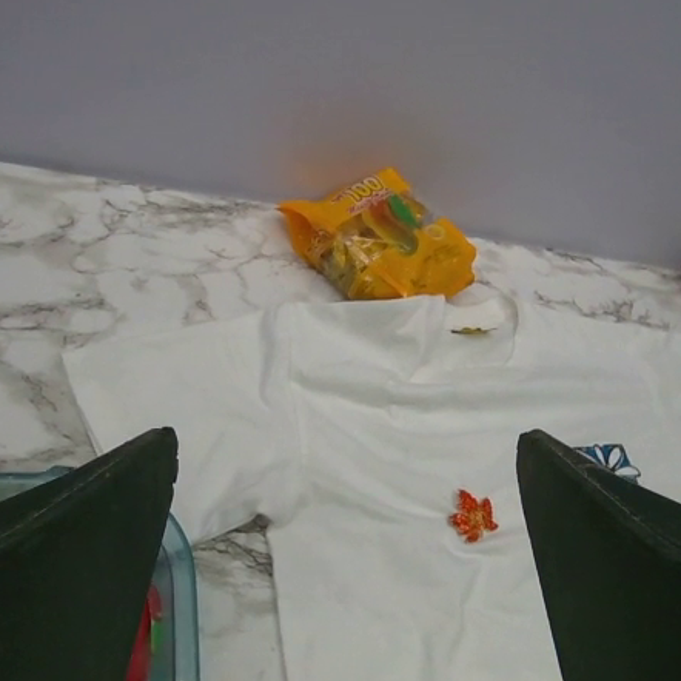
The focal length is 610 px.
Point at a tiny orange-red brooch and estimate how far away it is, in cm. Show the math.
Location: (470, 521)
Edge pixels: (457, 492), (483, 534)
Size in pixels = √((483 − 457)² + (534 − 492)²) = 49 px
Real size ≈ 4.2 cm
Depth = focal length × real size ÷ size in pixels = 610 × 4.2 ÷ 49 = 52.3 cm
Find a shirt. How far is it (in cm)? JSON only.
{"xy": [338, 421], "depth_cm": 54.0}
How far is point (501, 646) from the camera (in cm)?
47.2
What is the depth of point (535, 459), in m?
0.14
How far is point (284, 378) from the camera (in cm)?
54.6
